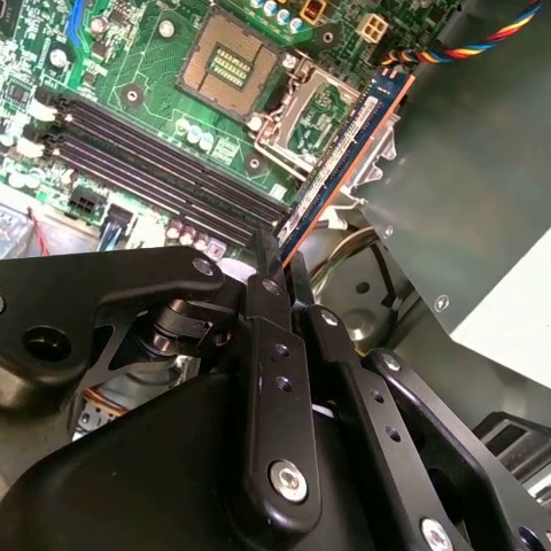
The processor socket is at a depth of 23.2 centimetres.
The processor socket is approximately 4.1 centimetres in width.
